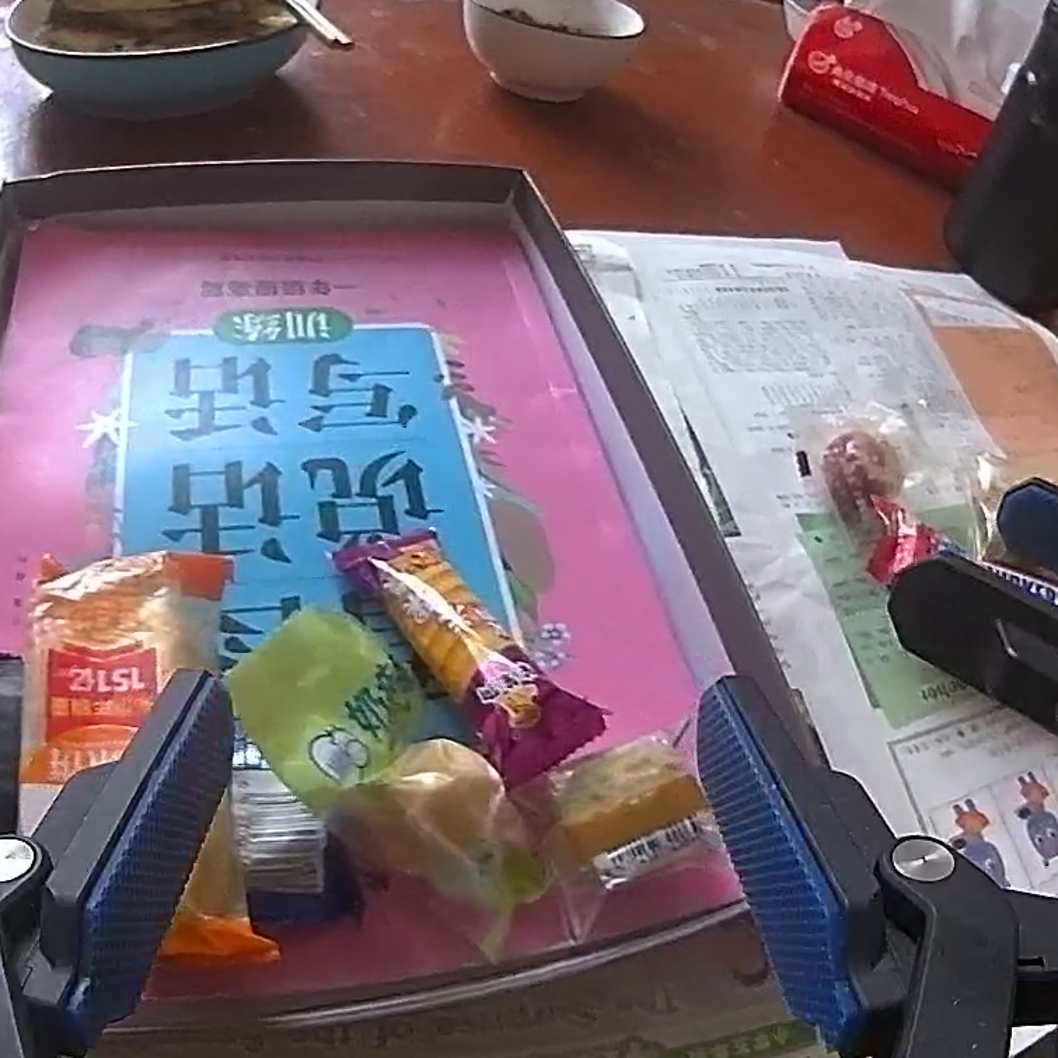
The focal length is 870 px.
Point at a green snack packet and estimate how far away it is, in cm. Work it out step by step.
Location: (331, 706)
Opposite edges: (267, 637), (384, 768)
Apparent size = √((384 − 267)² + (768 − 637)²) = 176 px
Real size ≈ 3.8 cm
Distance = focal length × real size / apparent size = 870 × 3.8 / 176 = 18.8 cm
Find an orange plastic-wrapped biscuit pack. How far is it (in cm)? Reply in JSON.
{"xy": [112, 625], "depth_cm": 18.0}
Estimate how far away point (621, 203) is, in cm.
44.6
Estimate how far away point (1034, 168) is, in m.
0.413
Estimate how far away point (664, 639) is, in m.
0.257
